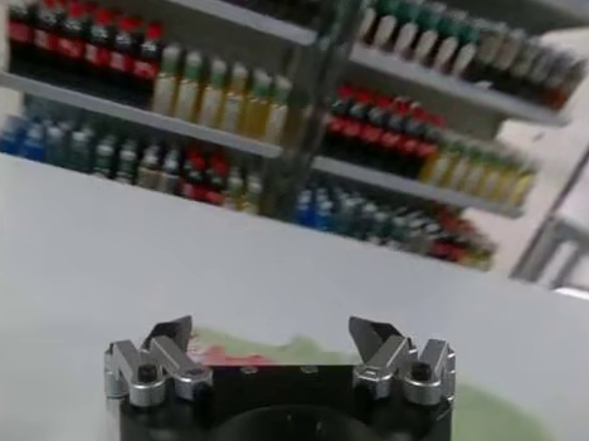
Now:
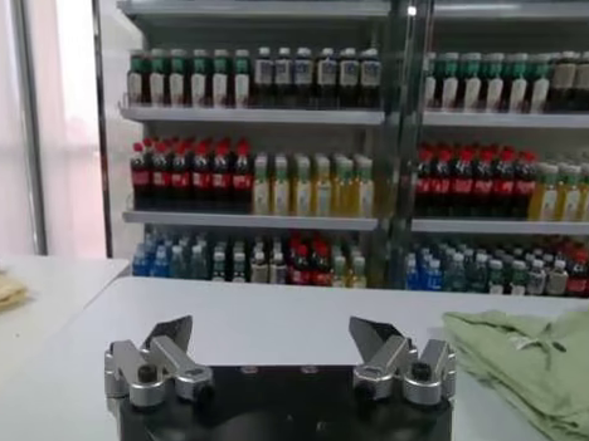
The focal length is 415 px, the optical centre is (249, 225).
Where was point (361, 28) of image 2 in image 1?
out of view
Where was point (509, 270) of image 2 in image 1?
[389, 225]
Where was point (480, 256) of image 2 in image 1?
[368, 207]
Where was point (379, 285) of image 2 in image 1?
[271, 216]
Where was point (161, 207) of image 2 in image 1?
[41, 77]
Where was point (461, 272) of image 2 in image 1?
[348, 218]
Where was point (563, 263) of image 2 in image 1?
[434, 227]
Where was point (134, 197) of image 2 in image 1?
[7, 56]
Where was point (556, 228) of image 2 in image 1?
[440, 194]
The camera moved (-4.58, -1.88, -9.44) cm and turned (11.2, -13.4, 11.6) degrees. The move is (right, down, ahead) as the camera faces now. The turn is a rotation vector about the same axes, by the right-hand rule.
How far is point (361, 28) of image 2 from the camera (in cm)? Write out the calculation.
In image 1: out of view, so can't triangulate
Depth ≈ 144.6 cm
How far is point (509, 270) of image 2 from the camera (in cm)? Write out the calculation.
In image 1: (389, 225)
Lens distortion: small
Corrected for the turn = (389, 225) rotated by (-11.2, 13.4, -11.6) degrees = (517, 269)
Shift in x = 517 − 509 = 8 px, too small to triangulate
Depth ≈ 143.8 cm
